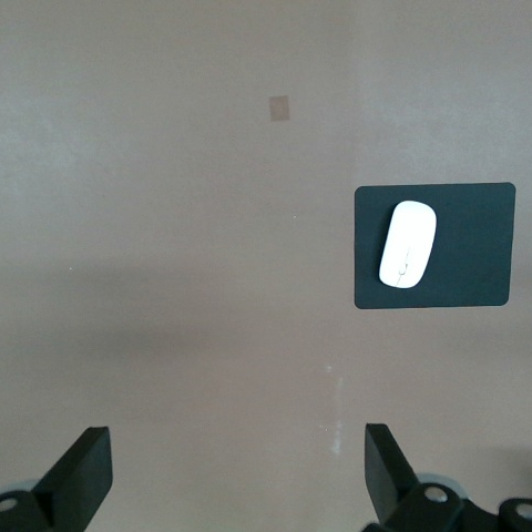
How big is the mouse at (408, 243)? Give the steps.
True span ≈ 11.4 cm
Opposite edges: (398, 288), (419, 202)
Span in pixels = √((419 - 398)² + (288 - 202)²) = 89 px
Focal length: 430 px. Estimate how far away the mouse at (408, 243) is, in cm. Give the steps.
Distance = focal length · true span / span in pixels = 430 · 11.4 / 89 = 55.1 cm
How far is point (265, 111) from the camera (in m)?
0.540
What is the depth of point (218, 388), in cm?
60.7
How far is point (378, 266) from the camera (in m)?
0.573
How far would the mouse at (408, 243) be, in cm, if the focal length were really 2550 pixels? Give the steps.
Distance = focal length · true span / span in pixels = 2550 · 11.4 / 89 = 326.6 cm
